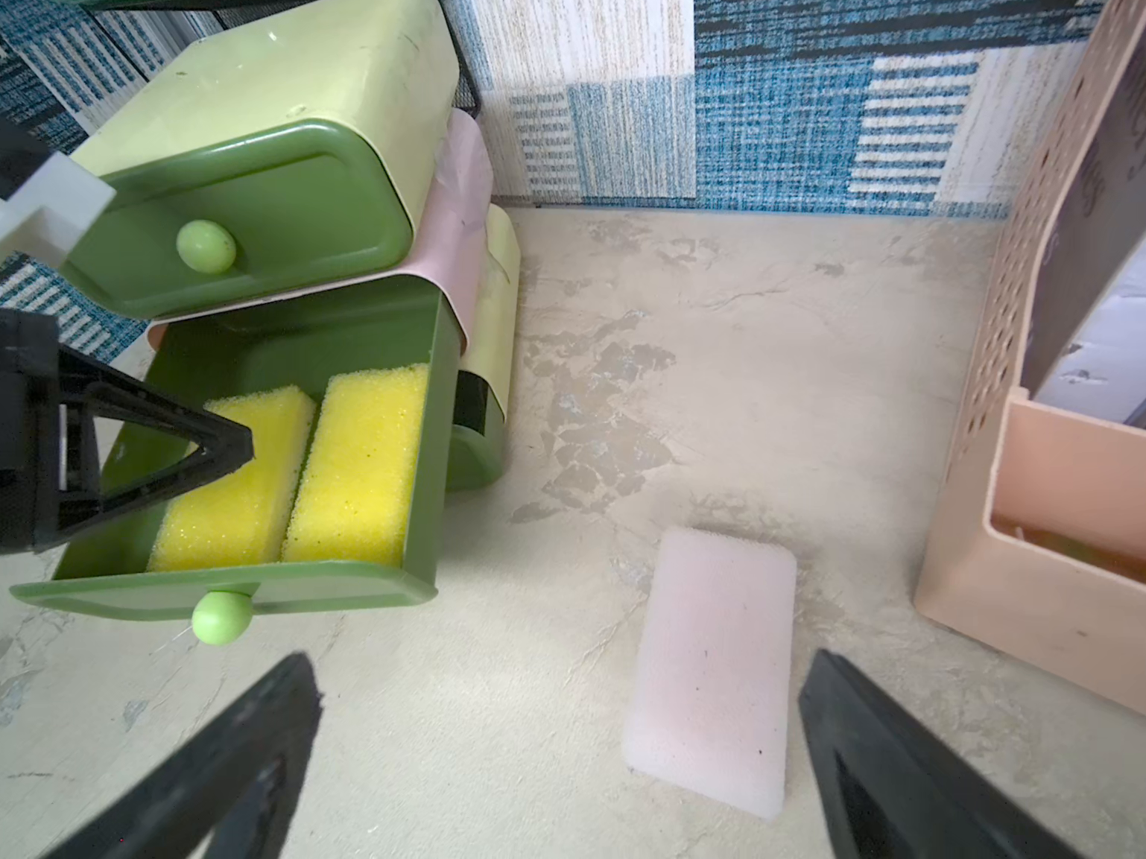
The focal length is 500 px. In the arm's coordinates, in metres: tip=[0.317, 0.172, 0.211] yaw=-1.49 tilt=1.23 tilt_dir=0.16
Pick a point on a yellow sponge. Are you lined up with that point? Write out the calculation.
Yellow sponge: at (221, 528)
Going straight down, the gripper lands at: (648, 830)
Error right in the picture ≈ -0.215 m
Error up in the picture ≈ 0.116 m
Picture right, in the arm's axes = (cos(yaw), sin(yaw)) = (cos(-1.49), sin(-1.49)) = (0.081, -0.997)
Picture up, in the arm's axes = (-sin(yaw), cos(yaw)) = (0.997, 0.081)
Move = error right · picture right + error up · picture up = -0.215 · (0.081, -0.997) + 0.116 · (0.997, 0.081) = (0.098, 0.224) m
Goal = tip + move = (0.317, 0.172) + (0.098, 0.224) = (0.415, 0.396) m
Length of the move = √(0.098² + 0.224²) = 0.244 m
Lined up (within 0.02 m)? 0.244 ≥ 0.02, so no
